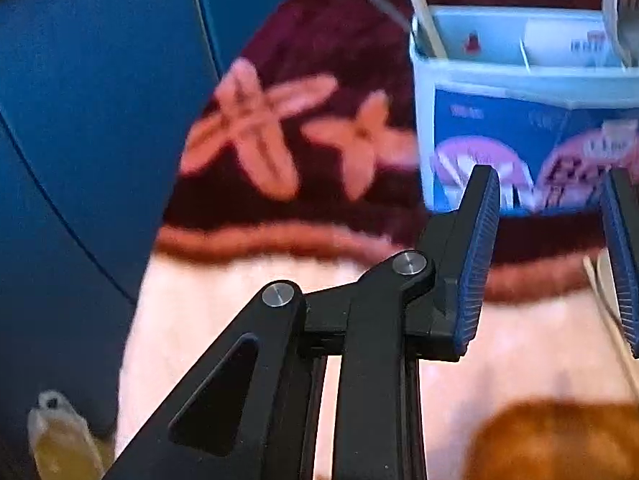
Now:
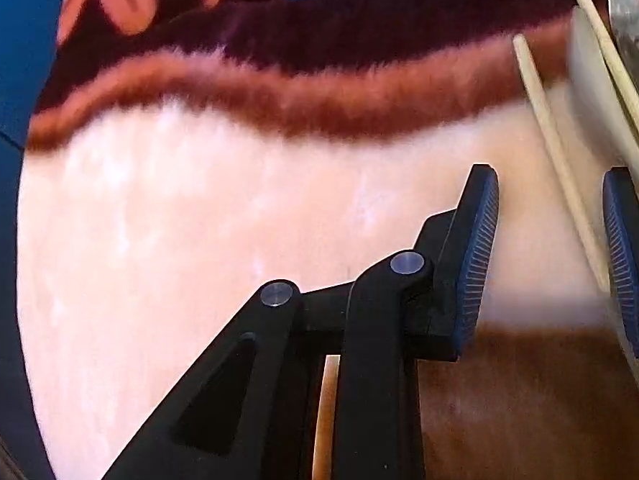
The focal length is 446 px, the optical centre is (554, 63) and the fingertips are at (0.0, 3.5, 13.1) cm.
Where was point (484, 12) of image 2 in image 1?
[567, 241]
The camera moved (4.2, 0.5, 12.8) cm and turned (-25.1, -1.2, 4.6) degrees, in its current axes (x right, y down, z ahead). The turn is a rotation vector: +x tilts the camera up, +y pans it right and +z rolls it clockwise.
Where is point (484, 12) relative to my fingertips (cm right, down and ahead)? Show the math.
Match in image 1: (567, 241)
Lens distortion: small
With the camera's turn undone = (567, 241) rotated by (25.1, 1.2, -4.6) degrees = (581, 35)
Parallax in x = 581 − 484 = 97 px
Pixels from centre = 581 − 554 = 27 px
Depth = (focal length × move right − pixels from centre × move ahead) ÷ parallax = (446 × 4.2 − 27 × 12.8) ÷ 97 = (1873.2 − 345.6) ÷ 97 = 1527.6 ÷ 97 = 15.7 cm
Right of the camera = (x − centre x) × depth ÷ focal length = (484 − 554) × 15.7 ÷ 446 = -2.5 cm
Down from the camera = (y − centre y) × depth ÷ focal length = (12 − 63) × 15.7 ÷ 446 = -1.8 cm
Offset = (right, down, depth) − fingertips = (-2.5, -1.8, 15.7) − (0.0, 3.5, 13.1) = (-2.5, -5.3, 2.6) cm
If I closed now, would that point be between the fingertips? no
